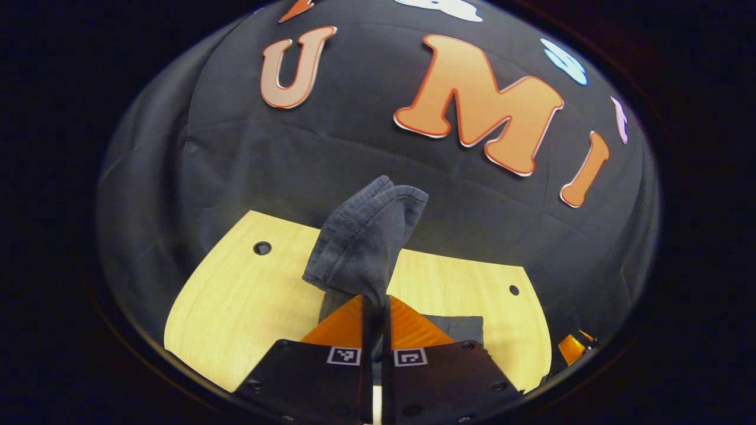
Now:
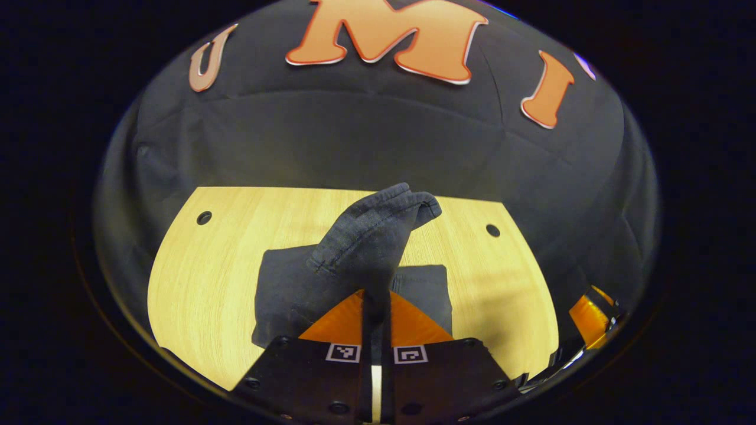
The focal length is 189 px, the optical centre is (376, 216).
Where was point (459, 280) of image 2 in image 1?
[487, 327]
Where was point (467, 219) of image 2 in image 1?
[496, 281]
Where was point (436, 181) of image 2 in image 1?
[478, 249]
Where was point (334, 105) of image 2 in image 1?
[424, 179]
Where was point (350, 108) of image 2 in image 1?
[436, 185]
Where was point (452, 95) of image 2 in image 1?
[514, 184]
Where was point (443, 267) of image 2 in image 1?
[481, 317]
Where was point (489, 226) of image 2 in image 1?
[511, 287]
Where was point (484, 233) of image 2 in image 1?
[507, 292]
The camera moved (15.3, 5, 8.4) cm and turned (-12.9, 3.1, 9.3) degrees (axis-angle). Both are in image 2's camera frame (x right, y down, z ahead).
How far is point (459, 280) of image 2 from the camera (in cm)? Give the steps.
Match in image 1: (487, 327)
Lens distortion: too large to triangulate
Estimated depth ≈ 38.5 cm
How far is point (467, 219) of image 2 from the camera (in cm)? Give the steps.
Match in image 1: (496, 281)
Lens distortion: too large to triangulate
Estimated depth ≈ 52.1 cm
